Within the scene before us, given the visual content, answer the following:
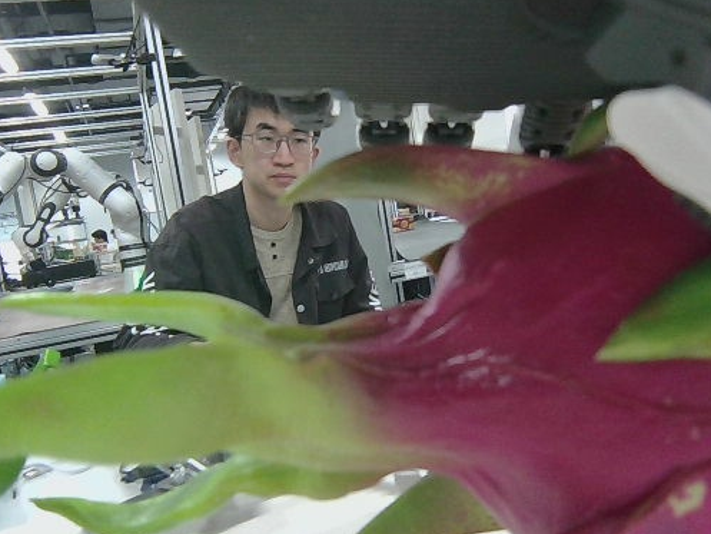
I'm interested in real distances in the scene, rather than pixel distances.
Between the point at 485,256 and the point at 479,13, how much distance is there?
1.45 inches

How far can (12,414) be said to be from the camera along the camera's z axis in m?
0.100

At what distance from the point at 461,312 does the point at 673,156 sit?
36 millimetres

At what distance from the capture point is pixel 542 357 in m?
0.092

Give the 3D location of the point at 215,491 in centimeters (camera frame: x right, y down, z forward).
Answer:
(-2.8, 4.6, 13.5)

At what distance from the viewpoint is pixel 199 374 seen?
0.332ft

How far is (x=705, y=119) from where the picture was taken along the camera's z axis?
0.244ft

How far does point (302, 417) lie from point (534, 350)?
3.5 cm

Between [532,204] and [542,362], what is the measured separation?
24mm

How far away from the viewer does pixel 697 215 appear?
0.282 feet

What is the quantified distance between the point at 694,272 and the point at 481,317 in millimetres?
29

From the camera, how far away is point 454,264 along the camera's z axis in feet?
0.337

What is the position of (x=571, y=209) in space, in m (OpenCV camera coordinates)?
(0.032, -0.008, 0.097)

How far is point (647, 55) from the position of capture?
0.244 ft

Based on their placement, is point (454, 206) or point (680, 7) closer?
point (680, 7)

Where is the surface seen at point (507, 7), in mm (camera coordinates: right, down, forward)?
(17, -29, 74)

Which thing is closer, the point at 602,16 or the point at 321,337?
the point at 602,16

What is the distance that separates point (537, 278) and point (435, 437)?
27 mm

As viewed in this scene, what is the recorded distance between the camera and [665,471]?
9.1 cm

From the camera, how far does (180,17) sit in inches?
3.22
